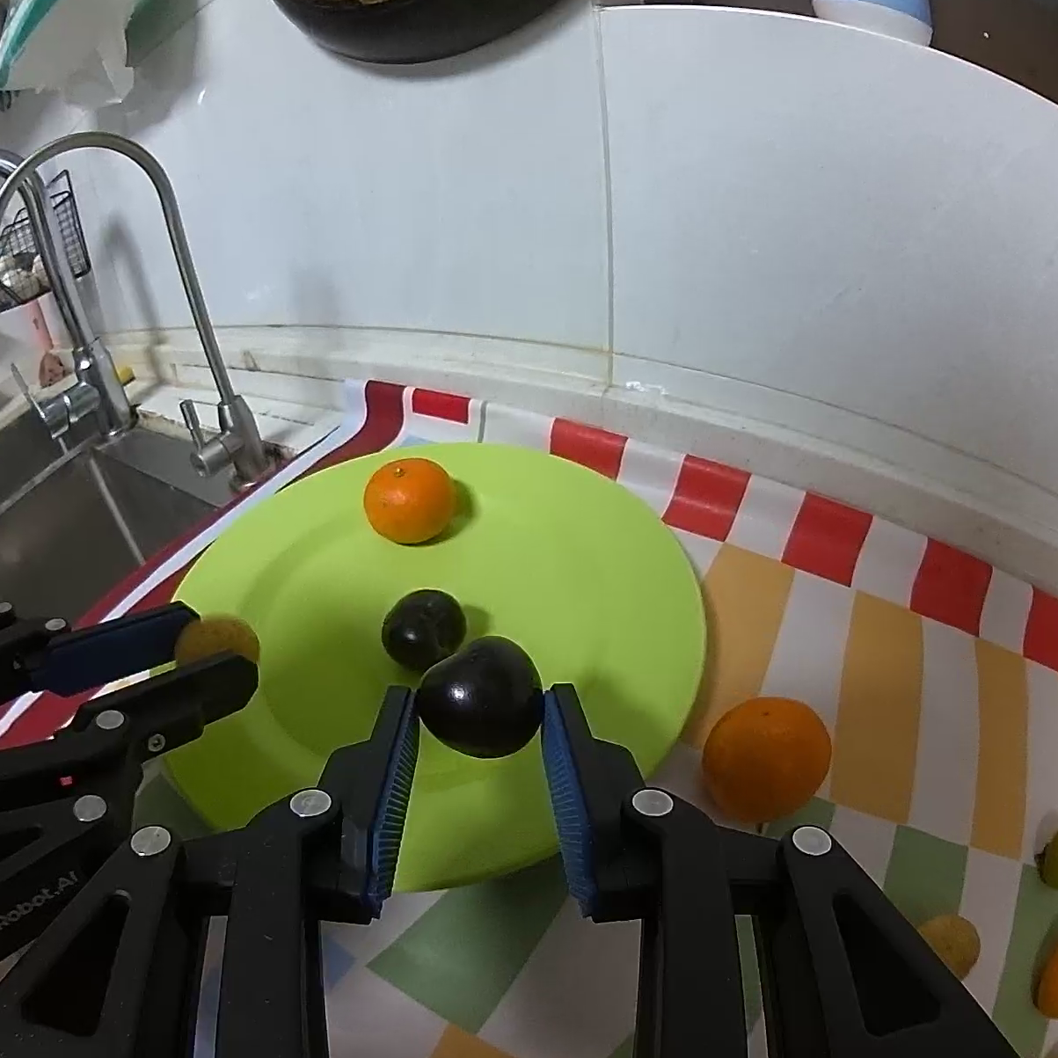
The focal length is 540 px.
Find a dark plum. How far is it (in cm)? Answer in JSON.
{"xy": [423, 624], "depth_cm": 18.1}
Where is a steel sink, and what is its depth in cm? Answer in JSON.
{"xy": [31, 513], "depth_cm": 38.5}
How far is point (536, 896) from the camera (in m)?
0.134
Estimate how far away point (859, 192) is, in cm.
14.1
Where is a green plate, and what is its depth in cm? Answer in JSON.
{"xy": [585, 556], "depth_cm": 22.2}
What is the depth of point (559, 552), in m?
0.229
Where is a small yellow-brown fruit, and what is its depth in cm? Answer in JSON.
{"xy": [219, 637], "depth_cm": 14.7}
